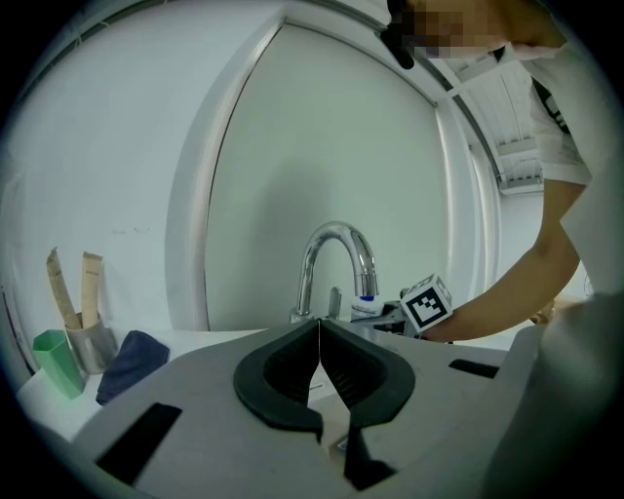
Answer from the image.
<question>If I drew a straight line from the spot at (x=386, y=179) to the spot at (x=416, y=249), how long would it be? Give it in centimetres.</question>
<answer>37.7</answer>
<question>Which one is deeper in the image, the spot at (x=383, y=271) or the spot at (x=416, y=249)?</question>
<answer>spot at (x=416, y=249)</answer>
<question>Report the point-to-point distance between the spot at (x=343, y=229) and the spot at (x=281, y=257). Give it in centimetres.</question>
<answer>28.8</answer>
